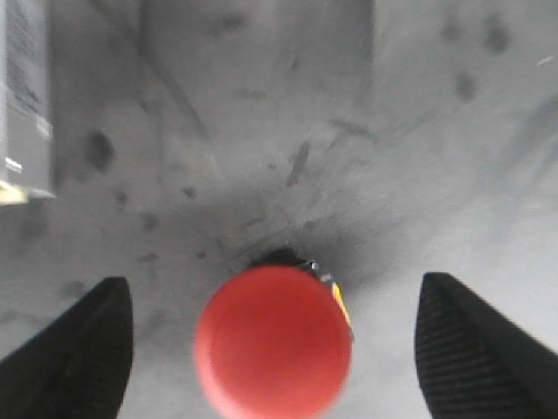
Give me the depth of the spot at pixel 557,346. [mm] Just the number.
215
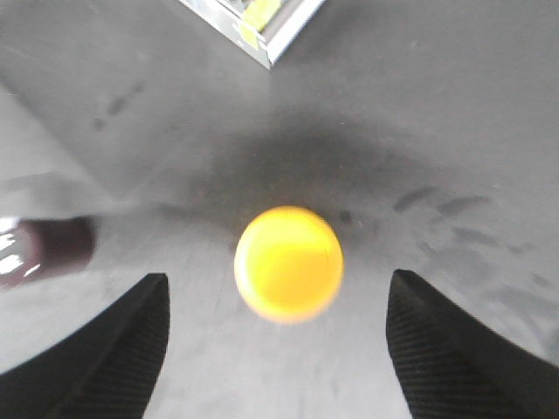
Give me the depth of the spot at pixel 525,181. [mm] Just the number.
232
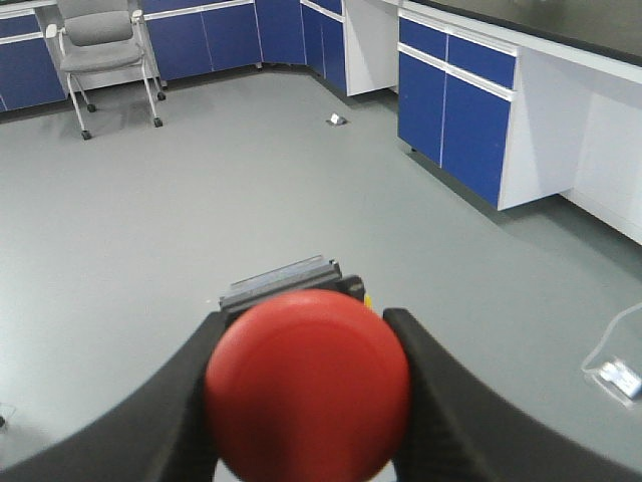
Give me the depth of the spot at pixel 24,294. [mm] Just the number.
1855
